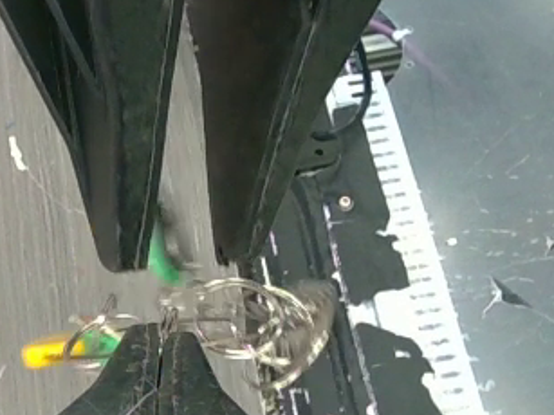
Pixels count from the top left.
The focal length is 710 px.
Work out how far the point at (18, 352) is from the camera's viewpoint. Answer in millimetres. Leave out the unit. 470
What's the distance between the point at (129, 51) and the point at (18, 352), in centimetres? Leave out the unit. 41.0
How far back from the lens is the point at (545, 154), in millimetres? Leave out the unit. 542
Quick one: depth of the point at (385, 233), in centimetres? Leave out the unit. 51.3
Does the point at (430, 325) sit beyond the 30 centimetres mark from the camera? Yes.
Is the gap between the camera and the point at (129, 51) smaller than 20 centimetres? Yes.
